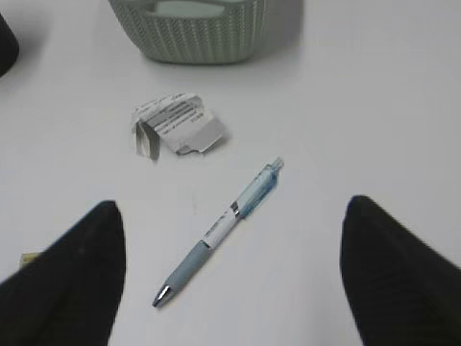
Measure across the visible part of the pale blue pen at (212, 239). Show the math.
True size ≈ 14.5 cm
Edge pixels: (154, 305), (283, 161)
Size in the image = √((283 − 154)² + (305 − 161)²) = 193 px
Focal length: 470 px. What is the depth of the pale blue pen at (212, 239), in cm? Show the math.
Depth = focal length × true size / size in the image = 470 × 14.5 / 193 = 35.3 cm
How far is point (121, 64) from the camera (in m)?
0.451
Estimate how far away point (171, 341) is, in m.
0.311
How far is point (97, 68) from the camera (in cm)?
44.9
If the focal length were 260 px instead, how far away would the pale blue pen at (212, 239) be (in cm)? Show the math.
Depth = focal length × true size / size in the image = 260 × 14.5 / 193 = 19.5 cm
